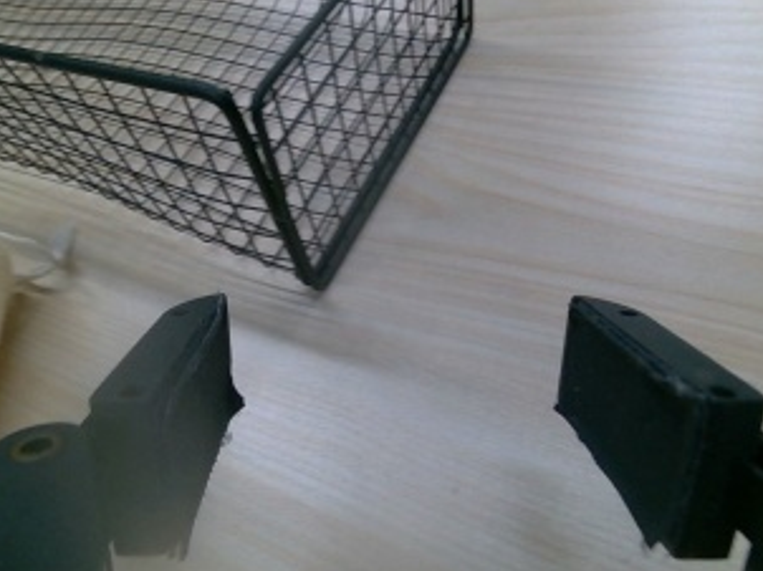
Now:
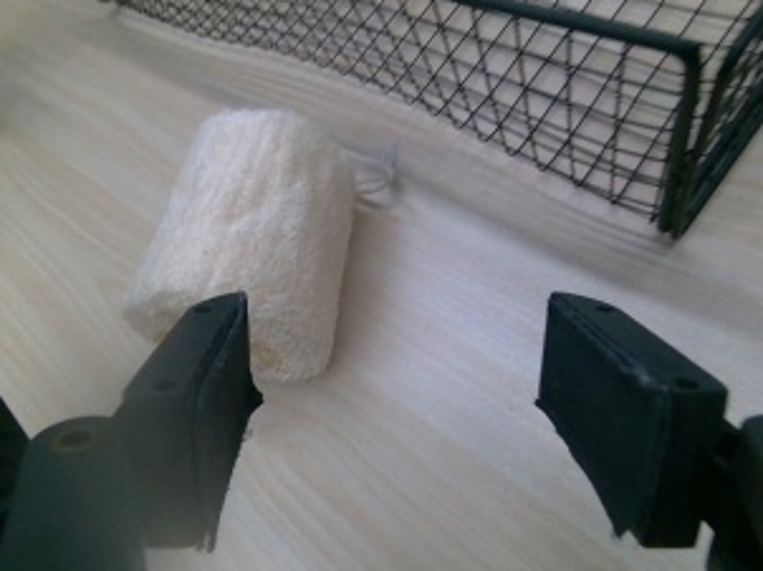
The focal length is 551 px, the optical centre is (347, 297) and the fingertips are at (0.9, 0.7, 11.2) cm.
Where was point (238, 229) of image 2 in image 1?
out of view
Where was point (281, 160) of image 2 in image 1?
out of view
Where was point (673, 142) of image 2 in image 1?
[262, 191]
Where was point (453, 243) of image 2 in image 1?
[125, 321]
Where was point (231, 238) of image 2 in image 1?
out of view
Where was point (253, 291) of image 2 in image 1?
out of view
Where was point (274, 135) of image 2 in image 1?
out of view
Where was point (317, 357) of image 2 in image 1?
out of view
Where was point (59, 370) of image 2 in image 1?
out of view
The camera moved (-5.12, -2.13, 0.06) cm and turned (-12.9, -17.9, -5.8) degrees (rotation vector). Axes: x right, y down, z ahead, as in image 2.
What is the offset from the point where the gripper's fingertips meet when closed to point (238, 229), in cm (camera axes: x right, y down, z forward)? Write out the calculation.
In image 1: out of view, so can't triangulate
Estimated depth: about 16.2 cm
Right of the camera = (x - centre x) * depth / focal length = (238 - 347) * 16.2 / 551 = -3.2 cm
Down from the camera = (y - centre y) * depth / focal length = (229 - 297) * 16.2 / 551 = -2.0 cm
Offset = (right, down, depth) - fingertips = (-3.2, -2.0, 16.2) - (0.9, 0.7, 11.2) = (-4.1, -2.7, 5.0) cm
Between the fingers? no
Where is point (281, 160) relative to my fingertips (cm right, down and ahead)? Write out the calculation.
In image 1: out of view, so can't triangulate
Estimated depth: about 17.2 cm
Right of the camera = (x - centre x) * depth / focal length = (281 - 347) * 17.2 / 551 = -2.1 cm
Down from the camera = (y - centre y) * depth / focal length = (160 - 297) * 17.2 / 551 = -4.3 cm
Offset = (right, down, depth) - fingertips = (-2.1, -4.3, 17.2) - (0.9, 0.7, 11.2) = (-3.0, -5.0, 6.0) cm
Between the fingers? no
